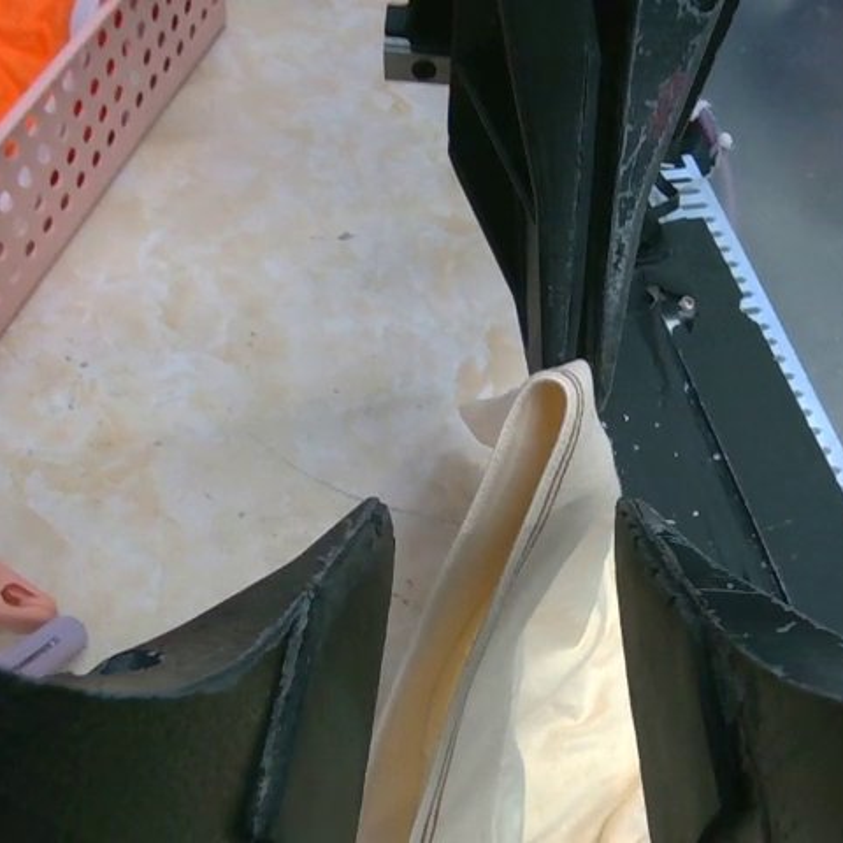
<question>Should a planner that only sees the right half of the picture be able to grasp the pink clip at 6,605?</question>
<answer>No</answer>
<question>Turning the picture 90 degrees anticlockwise into portrait, which half would hold the pink clip at 6,605, the top or bottom?</question>
<answer>Bottom</answer>
